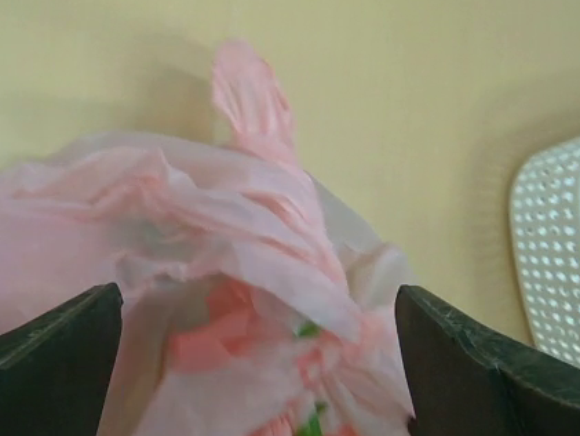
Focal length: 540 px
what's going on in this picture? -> a crumpled, see-through pink plastic bag with something red and green inside sits on a beige surface between two dark gripper fingers, with part of a white perforated object off to the right.
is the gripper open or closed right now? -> it's open, with its fingers spread apart.
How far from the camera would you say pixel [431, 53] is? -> 412 millimetres
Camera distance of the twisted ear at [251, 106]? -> 246 millimetres
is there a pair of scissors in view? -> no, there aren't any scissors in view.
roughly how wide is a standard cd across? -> about 12 centimeters
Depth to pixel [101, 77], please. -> 293 millimetres
